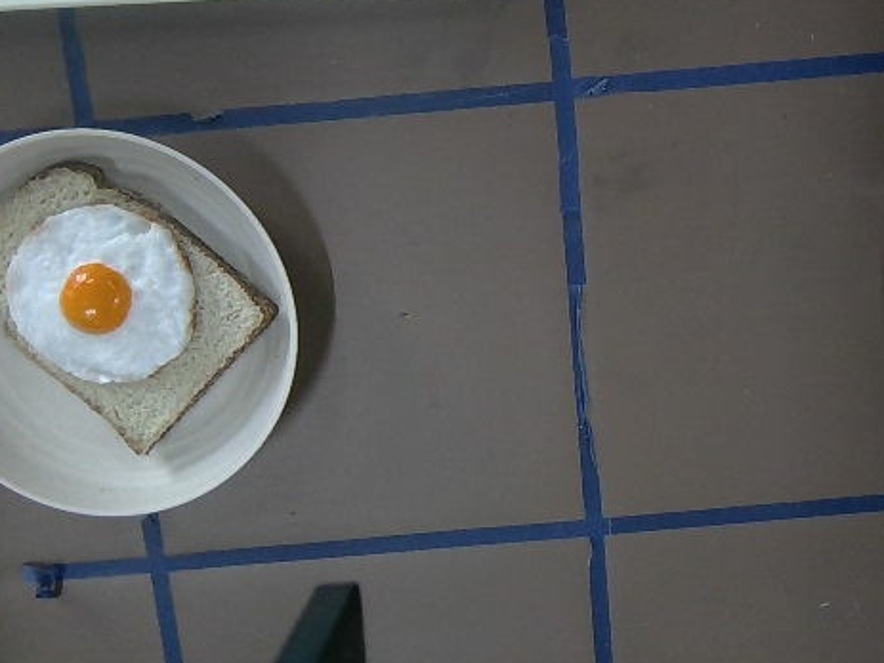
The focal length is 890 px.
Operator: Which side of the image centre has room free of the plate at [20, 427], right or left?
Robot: right
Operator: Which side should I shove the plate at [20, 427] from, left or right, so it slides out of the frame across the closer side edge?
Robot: right
